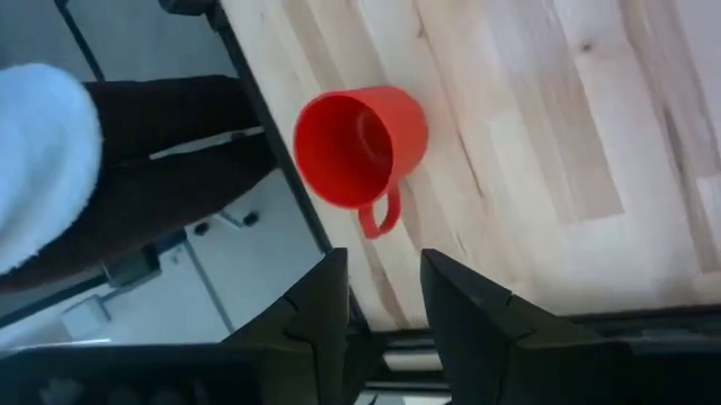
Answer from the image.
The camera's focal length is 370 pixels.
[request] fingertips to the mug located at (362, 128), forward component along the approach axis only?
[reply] Around 247 millimetres forward.
